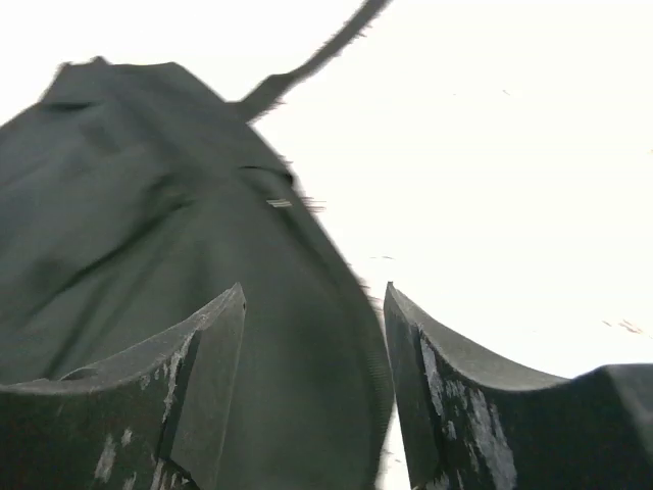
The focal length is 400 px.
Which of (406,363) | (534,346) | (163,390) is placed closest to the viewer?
(163,390)

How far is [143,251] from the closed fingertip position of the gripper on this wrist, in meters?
0.179

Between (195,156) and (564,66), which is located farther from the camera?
(564,66)

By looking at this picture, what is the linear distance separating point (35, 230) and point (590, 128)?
1.428 ft

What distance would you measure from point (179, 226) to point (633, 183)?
13.87 inches

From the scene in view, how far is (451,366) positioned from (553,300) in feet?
0.920

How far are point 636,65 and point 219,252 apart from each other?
36.9 centimetres

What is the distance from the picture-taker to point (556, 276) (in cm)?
31.4

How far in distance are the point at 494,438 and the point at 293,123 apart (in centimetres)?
34.5

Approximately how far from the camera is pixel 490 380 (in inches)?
2.66

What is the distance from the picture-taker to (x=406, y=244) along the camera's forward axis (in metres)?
0.334

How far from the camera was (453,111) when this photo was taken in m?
0.346

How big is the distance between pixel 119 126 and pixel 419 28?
0.889 ft

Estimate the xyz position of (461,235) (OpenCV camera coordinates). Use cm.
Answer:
(10.9, -1.0, 32.9)

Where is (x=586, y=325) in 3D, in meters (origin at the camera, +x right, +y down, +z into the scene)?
(0.198, 0.060, 0.306)

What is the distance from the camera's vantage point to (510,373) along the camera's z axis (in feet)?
0.240

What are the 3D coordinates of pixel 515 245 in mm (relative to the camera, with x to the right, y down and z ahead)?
(151, -1, 322)

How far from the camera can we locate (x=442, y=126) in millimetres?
345

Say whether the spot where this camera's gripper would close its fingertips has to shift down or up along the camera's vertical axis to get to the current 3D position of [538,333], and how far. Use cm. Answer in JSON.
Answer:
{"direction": "down", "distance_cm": 4.7}

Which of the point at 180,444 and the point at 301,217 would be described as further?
the point at 301,217

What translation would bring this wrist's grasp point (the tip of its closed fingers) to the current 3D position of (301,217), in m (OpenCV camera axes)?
(-0.014, -0.041, 0.144)

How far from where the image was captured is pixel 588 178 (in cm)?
32.2

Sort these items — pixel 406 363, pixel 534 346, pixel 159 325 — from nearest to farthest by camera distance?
pixel 406 363 → pixel 159 325 → pixel 534 346

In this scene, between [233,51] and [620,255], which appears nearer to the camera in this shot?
[620,255]

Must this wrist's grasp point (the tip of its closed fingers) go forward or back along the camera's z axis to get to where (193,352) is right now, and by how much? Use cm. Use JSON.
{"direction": "back", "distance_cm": 5.4}

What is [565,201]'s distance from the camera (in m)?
0.322

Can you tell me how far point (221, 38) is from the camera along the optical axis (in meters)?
0.390
